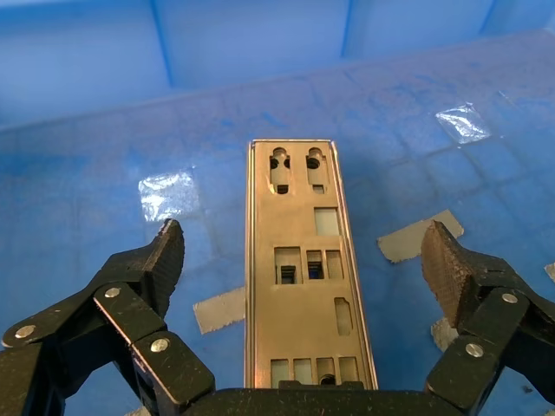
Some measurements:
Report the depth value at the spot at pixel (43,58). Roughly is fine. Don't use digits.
twenty-one centimetres
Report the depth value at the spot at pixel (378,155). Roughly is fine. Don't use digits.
twenty-three centimetres
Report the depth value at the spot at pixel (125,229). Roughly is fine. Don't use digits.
nineteen centimetres
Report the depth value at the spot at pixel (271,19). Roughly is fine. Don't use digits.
twenty-four centimetres
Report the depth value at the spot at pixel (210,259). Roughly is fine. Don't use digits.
eighteen centimetres
